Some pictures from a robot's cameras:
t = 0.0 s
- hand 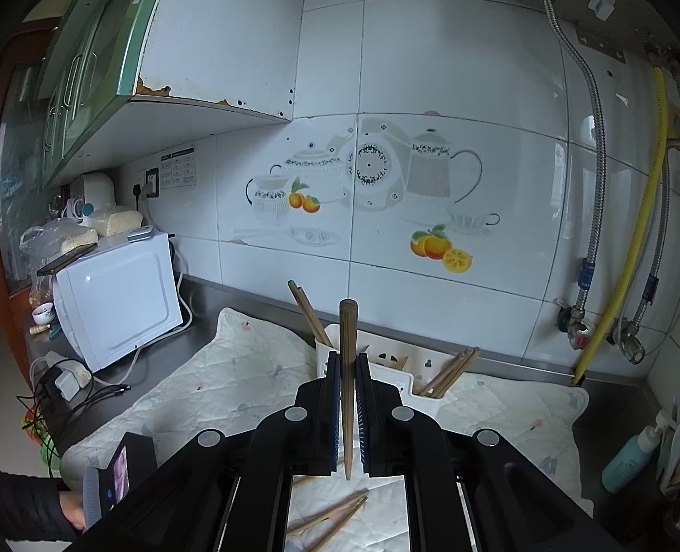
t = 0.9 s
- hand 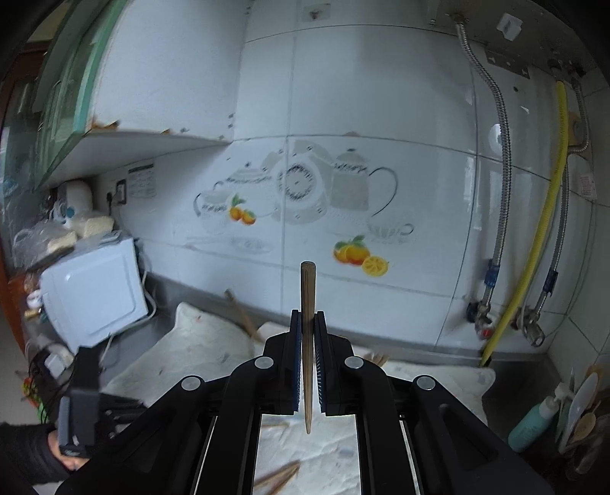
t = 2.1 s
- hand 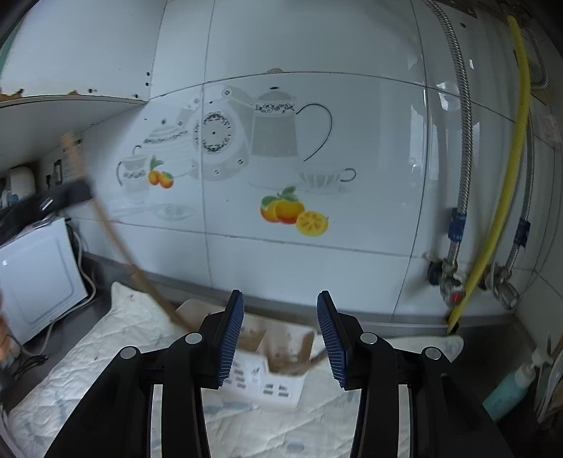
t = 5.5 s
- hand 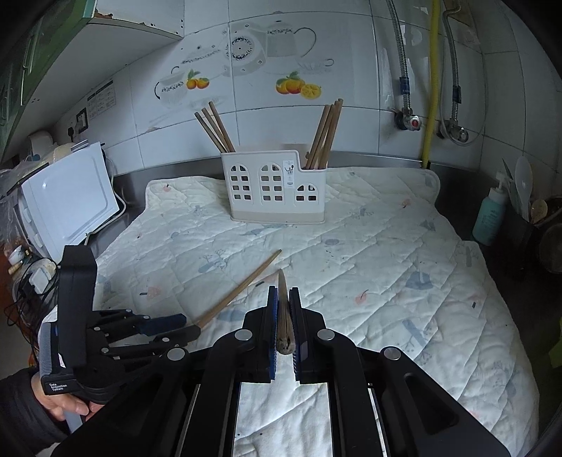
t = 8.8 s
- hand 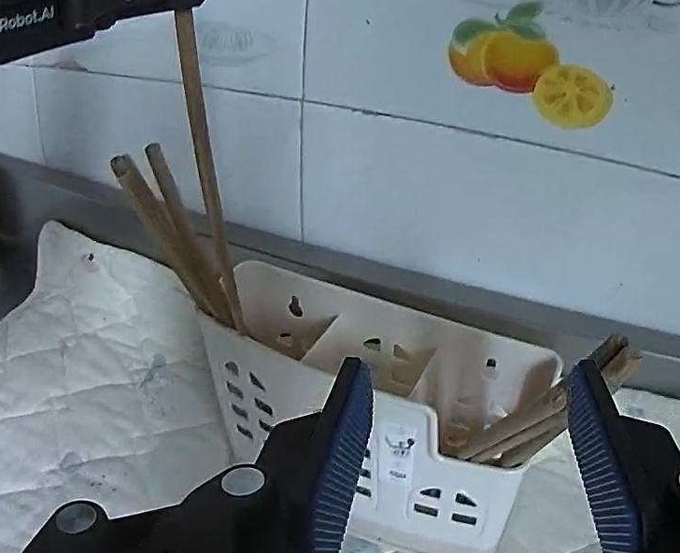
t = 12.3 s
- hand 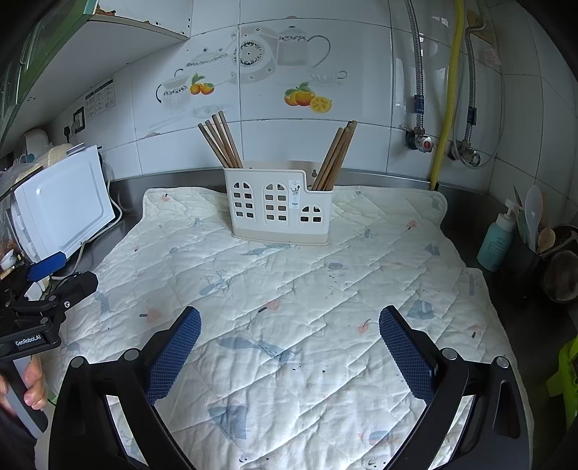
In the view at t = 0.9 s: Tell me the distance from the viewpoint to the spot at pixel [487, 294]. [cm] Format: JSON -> {"value_cm": 29.9}
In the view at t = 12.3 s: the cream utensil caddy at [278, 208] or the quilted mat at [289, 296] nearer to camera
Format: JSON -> {"value": "quilted mat"}
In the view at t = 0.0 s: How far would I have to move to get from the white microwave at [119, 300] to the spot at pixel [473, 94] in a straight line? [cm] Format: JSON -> {"value_cm": 75.6}
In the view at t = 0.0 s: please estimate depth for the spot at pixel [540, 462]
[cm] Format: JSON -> {"value_cm": 28.0}
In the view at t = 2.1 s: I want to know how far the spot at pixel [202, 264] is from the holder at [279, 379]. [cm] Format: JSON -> {"value_cm": 24.2}
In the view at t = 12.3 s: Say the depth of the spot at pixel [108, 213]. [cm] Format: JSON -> {"value_cm": 50.0}
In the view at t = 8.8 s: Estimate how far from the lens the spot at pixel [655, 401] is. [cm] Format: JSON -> {"value_cm": 32.6}
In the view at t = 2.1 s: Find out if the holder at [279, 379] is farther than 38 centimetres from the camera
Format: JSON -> {"value": false}
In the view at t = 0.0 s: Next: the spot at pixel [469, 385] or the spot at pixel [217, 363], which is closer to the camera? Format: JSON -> {"value": "spot at pixel [469, 385]"}
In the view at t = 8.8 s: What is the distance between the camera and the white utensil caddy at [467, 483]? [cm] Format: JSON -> {"value_cm": 27.9}
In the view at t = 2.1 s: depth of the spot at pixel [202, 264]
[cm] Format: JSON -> {"value_cm": 38.8}
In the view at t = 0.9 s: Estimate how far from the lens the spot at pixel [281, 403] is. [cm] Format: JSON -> {"value_cm": 6.4}
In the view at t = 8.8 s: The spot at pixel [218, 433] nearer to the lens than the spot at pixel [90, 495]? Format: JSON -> {"value": false}
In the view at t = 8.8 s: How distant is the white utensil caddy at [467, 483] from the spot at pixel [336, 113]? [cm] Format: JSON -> {"value_cm": 24.2}
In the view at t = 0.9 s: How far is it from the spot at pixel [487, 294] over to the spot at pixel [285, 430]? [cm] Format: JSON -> {"value_cm": 41.3}
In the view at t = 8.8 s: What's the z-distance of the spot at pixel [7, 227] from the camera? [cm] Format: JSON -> {"value_cm": 63.1}
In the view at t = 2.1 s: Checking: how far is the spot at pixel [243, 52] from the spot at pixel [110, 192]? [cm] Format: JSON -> {"value_cm": 40.2}
